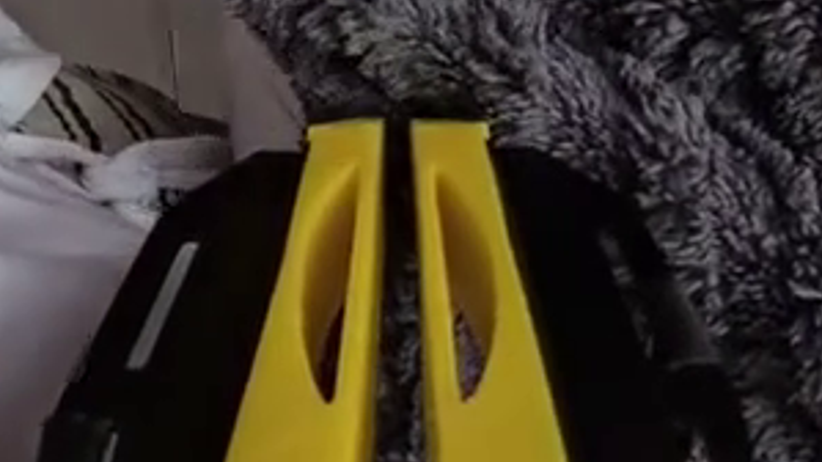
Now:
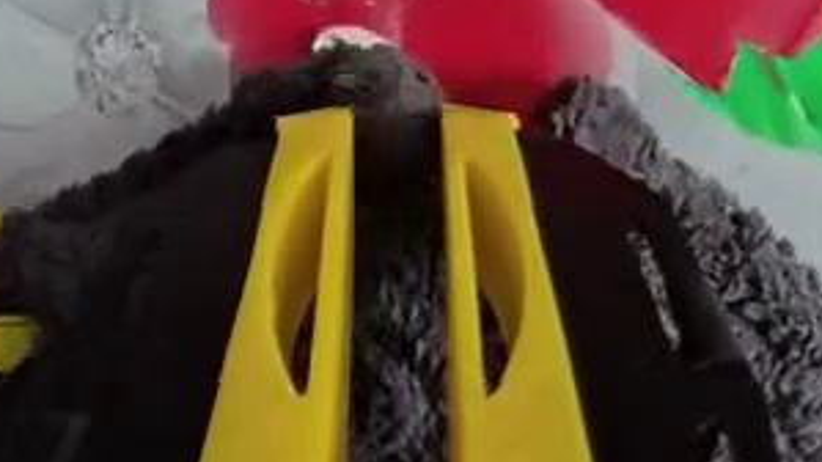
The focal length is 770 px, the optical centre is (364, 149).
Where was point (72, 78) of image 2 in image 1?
out of view
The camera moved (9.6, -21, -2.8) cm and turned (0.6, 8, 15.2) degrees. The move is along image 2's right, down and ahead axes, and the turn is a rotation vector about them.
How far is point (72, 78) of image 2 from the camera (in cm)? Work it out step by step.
Same point in image 1: out of view, so can't triangulate
Estimated depth ≈ 26.2 cm
